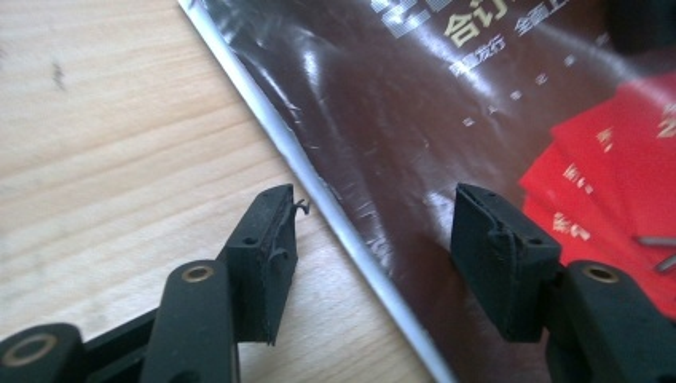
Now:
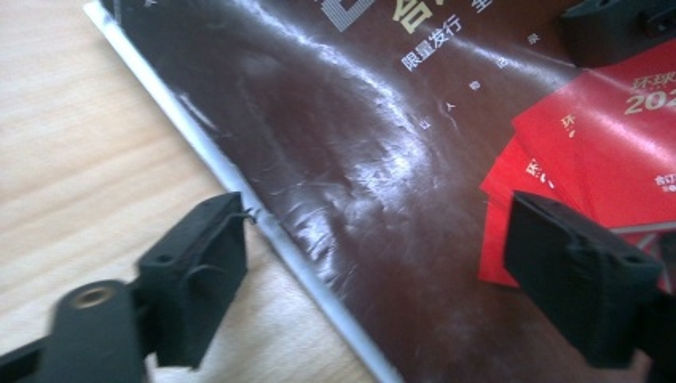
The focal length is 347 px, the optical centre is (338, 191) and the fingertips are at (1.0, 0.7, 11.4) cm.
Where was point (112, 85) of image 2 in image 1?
[191, 51]
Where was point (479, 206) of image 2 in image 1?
[517, 200]
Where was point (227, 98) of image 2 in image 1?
[297, 84]
